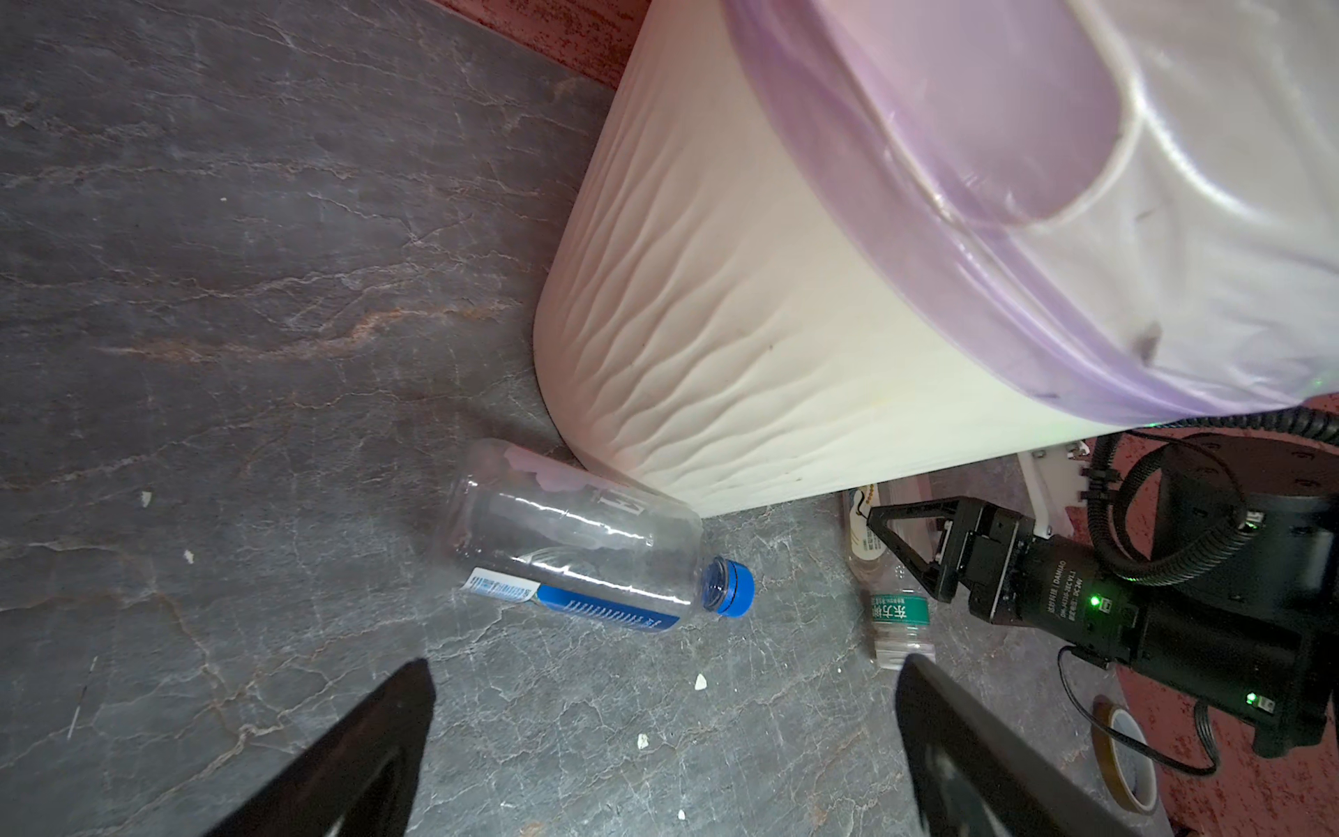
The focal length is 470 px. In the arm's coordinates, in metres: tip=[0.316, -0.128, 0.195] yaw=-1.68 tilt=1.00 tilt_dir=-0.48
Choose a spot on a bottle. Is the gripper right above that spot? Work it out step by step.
Bottle: pixel (546, 533)
Where the gripper would land: (479, 666)
Offset right in the picture ~ 0.009 m
Offset up in the picture ~ 0.052 m
Picture right, in the arm's axes = (cos(yaw), sin(yaw)) = (cos(-1.68), sin(-1.68)) = (-0.109, -0.994)
Picture up, in the arm's axes = (-sin(yaw), cos(yaw)) = (0.994, -0.109)
Move = offset right * picture right + offset up * picture up = 0.009 * (-0.109, -0.994) + 0.052 * (0.994, -0.109) = (0.051, -0.015) m
New position = tip + move = (0.316, -0.128) + (0.051, -0.015) = (0.367, -0.143) m
Distance to move = sqrt(0.051**2 + (-0.015)**2) = 0.053 m
Lined up (within 0.02 m)? 0.053 >= 0.02, so no
